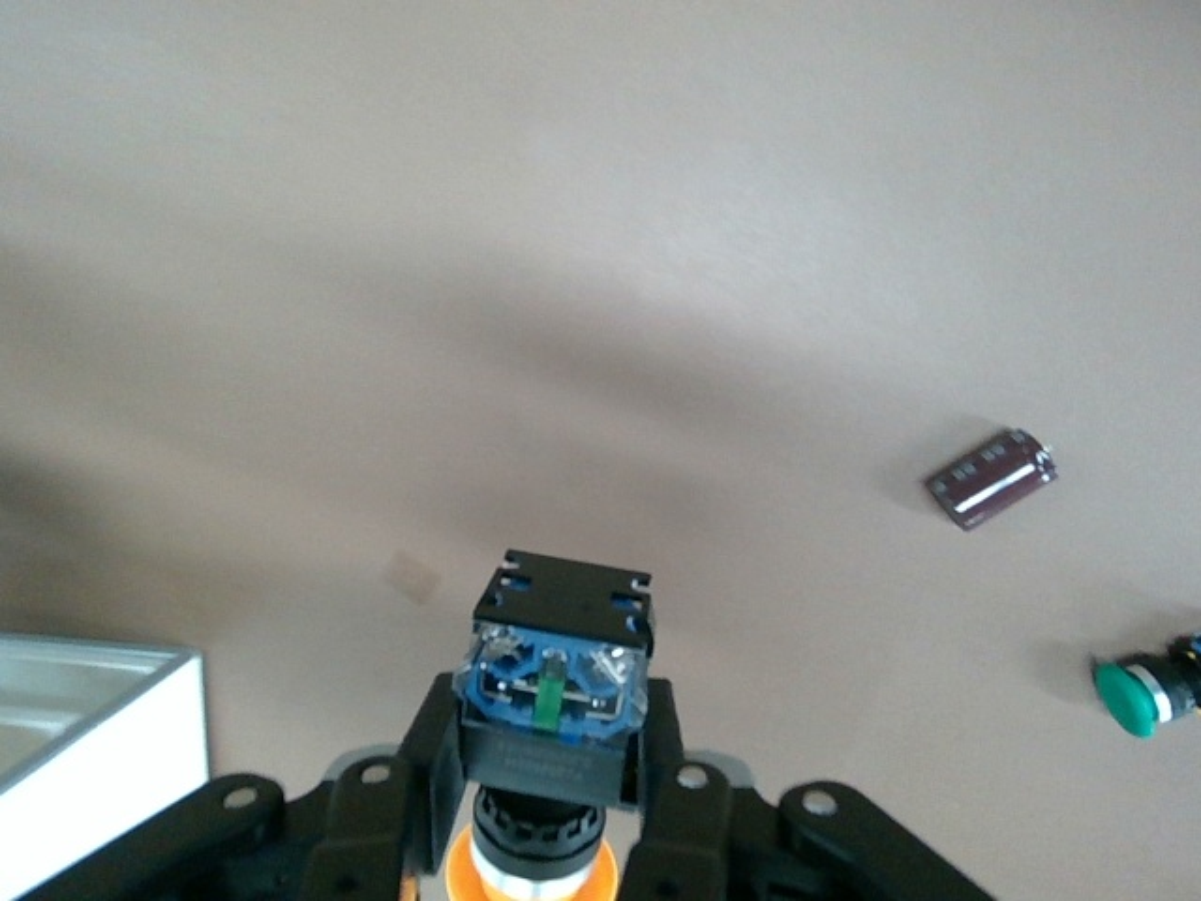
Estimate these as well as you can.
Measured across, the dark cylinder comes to thirty-two millimetres.
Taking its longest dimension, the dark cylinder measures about fifty-five millimetres.
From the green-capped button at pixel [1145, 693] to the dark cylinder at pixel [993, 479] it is one hundred forty millimetres.
